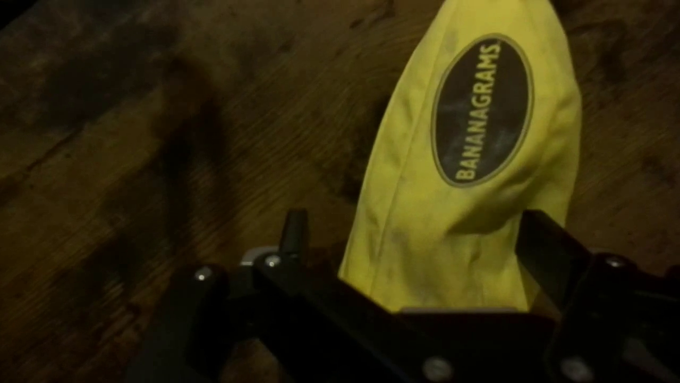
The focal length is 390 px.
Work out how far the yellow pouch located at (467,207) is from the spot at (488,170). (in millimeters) 15 mm
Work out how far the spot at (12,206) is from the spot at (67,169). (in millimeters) 31 mm
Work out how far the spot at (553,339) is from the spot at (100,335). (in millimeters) 201 mm
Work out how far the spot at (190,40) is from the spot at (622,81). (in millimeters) 197 mm
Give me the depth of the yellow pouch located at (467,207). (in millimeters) 145 mm
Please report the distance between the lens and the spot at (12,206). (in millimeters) 179 mm
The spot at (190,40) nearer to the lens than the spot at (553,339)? no
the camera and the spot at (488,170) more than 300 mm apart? no
